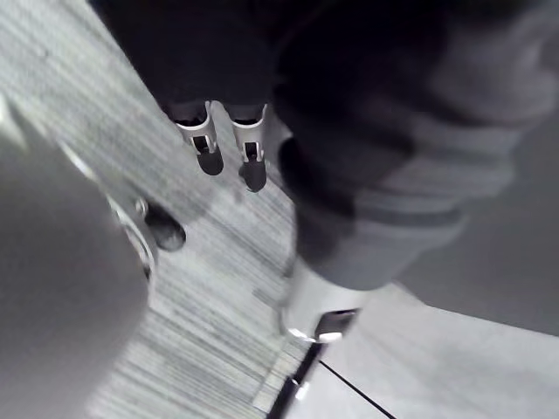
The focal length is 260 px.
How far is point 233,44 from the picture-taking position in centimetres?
6.9

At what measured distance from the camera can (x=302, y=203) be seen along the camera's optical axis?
75 millimetres

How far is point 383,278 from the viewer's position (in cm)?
8.0

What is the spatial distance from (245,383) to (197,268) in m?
0.327

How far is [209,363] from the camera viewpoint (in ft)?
2.066

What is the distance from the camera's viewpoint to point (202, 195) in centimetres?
59.1

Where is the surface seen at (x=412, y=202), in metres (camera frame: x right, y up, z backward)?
(0.030, 0.004, -0.062)

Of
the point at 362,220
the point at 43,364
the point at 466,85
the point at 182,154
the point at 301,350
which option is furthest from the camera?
the point at 301,350

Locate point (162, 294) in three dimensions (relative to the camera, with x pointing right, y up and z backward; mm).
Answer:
(-271, -166, -576)

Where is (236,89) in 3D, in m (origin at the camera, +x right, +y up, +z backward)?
(-0.016, 0.041, -0.085)

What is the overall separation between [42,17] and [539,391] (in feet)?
3.103

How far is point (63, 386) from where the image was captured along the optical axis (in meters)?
0.133

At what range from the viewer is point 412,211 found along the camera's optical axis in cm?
6.3

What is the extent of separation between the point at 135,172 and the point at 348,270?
22.39 inches

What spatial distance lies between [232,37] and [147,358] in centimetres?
68.2

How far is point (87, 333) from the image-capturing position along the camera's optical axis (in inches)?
6.08

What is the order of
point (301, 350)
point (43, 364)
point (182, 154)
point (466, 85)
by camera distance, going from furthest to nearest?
point (301, 350), point (182, 154), point (43, 364), point (466, 85)

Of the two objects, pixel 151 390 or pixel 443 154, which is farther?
pixel 151 390

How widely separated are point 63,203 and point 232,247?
1.578 ft

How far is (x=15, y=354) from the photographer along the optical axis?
0.105 m

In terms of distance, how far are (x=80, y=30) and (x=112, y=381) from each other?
0.689m

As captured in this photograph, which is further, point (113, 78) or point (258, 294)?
point (258, 294)

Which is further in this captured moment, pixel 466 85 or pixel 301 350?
pixel 301 350
